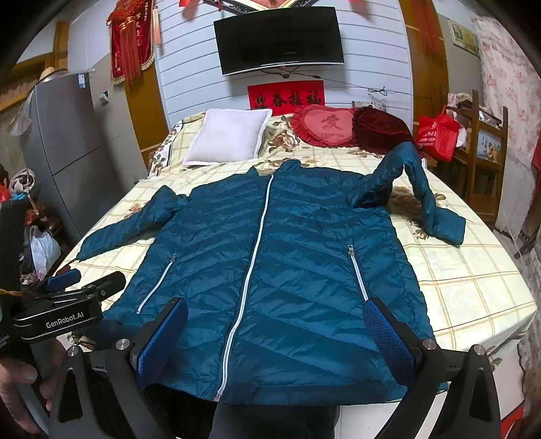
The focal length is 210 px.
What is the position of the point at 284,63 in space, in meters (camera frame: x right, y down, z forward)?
(0.074, -1.024, 0.894)

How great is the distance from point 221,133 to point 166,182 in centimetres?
39.1

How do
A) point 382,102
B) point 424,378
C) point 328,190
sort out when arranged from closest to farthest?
point 424,378 → point 328,190 → point 382,102

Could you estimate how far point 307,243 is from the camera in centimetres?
37.5

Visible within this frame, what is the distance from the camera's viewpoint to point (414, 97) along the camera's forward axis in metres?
0.921

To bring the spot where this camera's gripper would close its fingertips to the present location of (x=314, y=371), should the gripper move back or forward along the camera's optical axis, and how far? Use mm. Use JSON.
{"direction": "forward", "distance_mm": 58}

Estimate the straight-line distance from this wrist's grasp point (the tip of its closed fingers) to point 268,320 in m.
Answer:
0.146

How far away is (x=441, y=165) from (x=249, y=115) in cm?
118.4

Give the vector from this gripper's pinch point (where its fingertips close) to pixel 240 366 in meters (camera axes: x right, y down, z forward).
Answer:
(-0.037, 0.110, 0.074)

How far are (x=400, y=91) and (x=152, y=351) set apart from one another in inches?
64.42

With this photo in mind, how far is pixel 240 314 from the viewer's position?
0.896 feet

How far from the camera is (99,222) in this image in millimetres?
673

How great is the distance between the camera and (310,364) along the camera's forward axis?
195 mm

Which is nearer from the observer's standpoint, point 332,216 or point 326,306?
point 326,306

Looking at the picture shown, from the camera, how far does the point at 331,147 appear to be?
1104mm

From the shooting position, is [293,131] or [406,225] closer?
[406,225]

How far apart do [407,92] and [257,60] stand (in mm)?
1007

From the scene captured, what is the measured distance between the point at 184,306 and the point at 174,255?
35.4 centimetres

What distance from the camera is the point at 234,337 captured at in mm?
241

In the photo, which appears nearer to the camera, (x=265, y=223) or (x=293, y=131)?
(x=265, y=223)

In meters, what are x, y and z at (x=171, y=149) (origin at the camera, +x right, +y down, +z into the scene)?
(-0.616, -0.546, 1.089)

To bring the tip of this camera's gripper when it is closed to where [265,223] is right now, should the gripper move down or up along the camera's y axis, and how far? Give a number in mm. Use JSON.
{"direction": "up", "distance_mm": 70}

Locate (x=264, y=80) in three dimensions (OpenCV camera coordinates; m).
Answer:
(-0.047, -1.026, 1.062)

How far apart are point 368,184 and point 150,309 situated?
0.501 meters

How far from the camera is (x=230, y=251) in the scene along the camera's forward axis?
39.0 centimetres

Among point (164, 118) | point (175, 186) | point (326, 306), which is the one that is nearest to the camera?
point (326, 306)

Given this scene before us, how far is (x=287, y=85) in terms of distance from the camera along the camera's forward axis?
1072 mm
